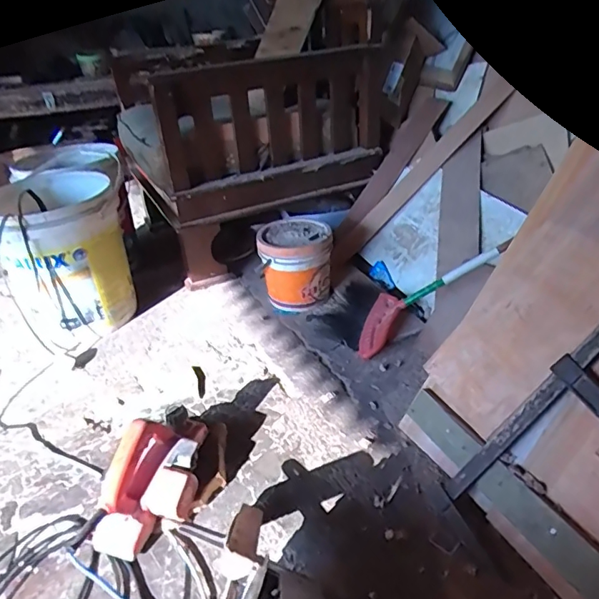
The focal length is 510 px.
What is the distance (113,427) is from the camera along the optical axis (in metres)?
1.084

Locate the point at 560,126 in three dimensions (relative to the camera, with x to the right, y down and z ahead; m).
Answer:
(0.672, -0.445, 1.304)

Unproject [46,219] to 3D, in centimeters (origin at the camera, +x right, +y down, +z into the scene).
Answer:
(-57.4, -18.1, 114.9)

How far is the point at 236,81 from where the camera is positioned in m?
1.335

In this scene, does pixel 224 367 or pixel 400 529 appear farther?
pixel 224 367

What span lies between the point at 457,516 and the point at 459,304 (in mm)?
513

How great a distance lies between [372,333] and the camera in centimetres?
122.9

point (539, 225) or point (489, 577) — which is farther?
point (539, 225)

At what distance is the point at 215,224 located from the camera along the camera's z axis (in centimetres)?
148.4

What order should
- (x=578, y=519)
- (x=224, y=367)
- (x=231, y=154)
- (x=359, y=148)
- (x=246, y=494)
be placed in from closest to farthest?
1. (x=578, y=519)
2. (x=246, y=494)
3. (x=224, y=367)
4. (x=231, y=154)
5. (x=359, y=148)

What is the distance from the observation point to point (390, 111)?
1.631 meters

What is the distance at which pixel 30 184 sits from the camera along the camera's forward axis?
55.28 inches

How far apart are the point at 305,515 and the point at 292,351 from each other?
17.71 inches

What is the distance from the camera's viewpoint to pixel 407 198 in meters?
1.502

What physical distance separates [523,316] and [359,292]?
597 mm

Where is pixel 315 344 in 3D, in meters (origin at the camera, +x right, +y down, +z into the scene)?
(0.040, 0.111, 1.258)

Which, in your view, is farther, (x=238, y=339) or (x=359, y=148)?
(x=359, y=148)

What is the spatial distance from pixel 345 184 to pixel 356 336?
0.572 m

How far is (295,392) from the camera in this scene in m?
1.124

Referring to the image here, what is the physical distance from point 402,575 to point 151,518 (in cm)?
40.7

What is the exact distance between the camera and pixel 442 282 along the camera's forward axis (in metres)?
1.211

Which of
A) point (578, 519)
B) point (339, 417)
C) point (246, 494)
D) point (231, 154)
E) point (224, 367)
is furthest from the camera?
point (231, 154)

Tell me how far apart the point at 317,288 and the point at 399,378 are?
35.0cm
